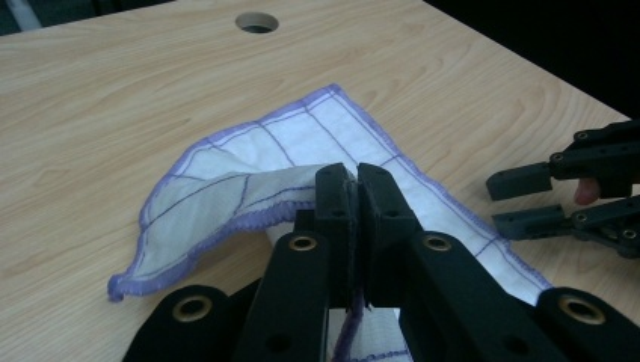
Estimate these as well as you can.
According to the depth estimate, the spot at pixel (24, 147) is 9 inches from the camera.
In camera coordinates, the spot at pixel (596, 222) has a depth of 8 inches.
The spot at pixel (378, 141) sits 11 inches from the camera.
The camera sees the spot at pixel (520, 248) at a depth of 9 inches.
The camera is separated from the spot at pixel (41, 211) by 8 inches.
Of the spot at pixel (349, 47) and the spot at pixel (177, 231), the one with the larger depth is the spot at pixel (349, 47).
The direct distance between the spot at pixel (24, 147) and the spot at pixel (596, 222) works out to 15 inches.
